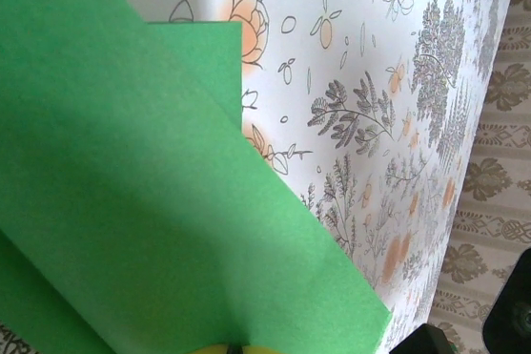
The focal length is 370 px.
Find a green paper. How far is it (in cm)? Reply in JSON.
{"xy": [61, 114], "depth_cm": 5.9}
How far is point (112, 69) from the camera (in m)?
0.062
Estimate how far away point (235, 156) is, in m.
0.080
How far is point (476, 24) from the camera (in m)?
0.346
